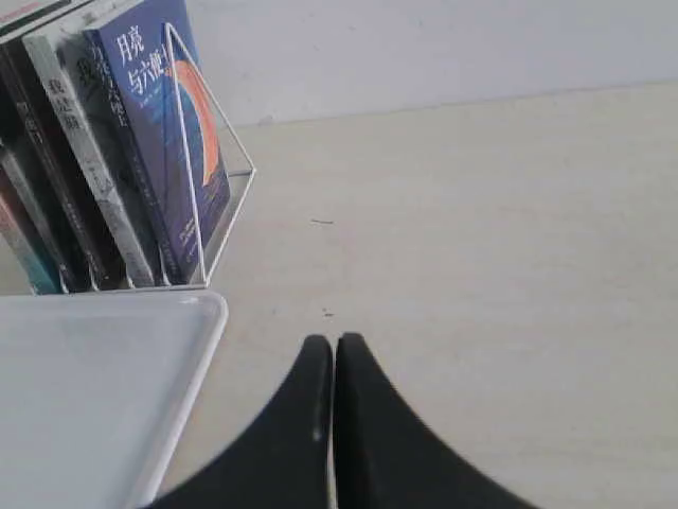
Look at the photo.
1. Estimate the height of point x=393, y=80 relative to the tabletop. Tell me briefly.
It's 1.6 inches up.
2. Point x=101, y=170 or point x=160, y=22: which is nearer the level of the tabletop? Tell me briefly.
Point x=101, y=170 is lower.
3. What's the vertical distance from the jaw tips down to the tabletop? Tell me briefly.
I'd estimate 6.9 inches.
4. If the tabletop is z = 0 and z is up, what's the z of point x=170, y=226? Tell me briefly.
It's 2.0 inches up.
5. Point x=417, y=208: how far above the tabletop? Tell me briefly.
It's 0.0 inches up.
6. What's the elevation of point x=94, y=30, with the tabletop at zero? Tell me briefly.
It's 8.2 inches up.
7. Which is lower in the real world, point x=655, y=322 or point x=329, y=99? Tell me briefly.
Point x=655, y=322 is lower.
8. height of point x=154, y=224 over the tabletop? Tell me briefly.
It's 2.4 inches up.
